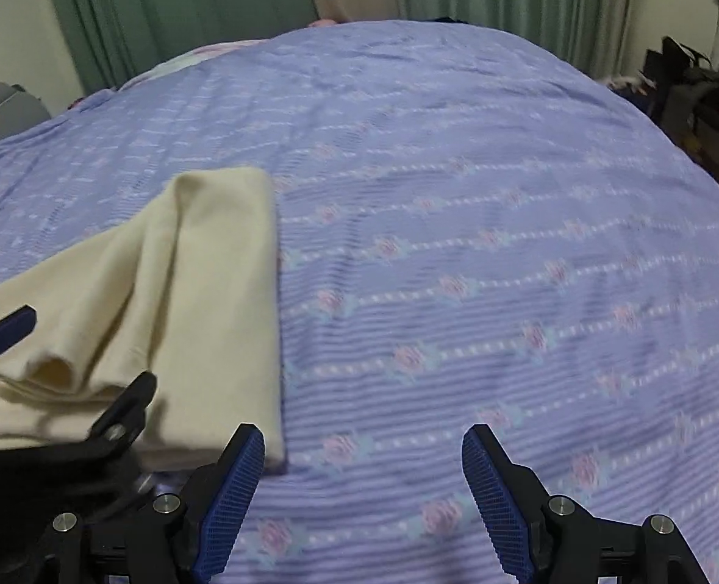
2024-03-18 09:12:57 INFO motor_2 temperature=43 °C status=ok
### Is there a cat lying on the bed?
No, there isn't.

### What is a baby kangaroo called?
A joey

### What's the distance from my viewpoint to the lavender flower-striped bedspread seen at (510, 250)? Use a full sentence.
The depth of the lavender flower-striped bedspread seen at (510, 250) is 10.9 inches.

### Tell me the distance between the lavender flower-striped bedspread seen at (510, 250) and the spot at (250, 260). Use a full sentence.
A straight line from the lavender flower-striped bedspread seen at (510, 250) to the spot at (250, 260) would be 7.6 inches long.

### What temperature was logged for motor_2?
43 °C

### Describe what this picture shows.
A folded cream cloth lies on a bed with a purple flowered cover, with black and blue gripper fingers in the foreground and green curtains behind.

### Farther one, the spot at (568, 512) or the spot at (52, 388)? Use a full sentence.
Between the spot at (568, 512) and the spot at (52, 388), the one lying at greater depth is the spot at (52, 388).

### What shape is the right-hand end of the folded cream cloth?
It is roughly rectangular, with a rounded upper corner.

